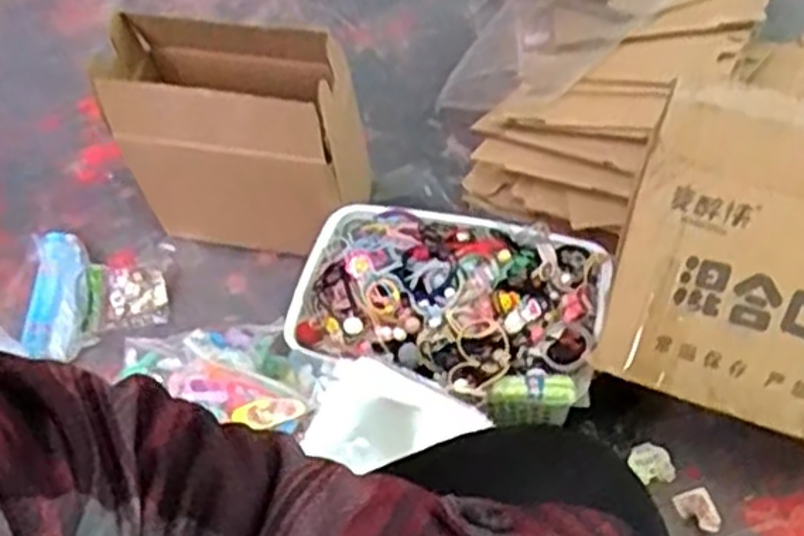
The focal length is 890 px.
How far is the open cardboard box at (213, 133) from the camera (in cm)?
92.8
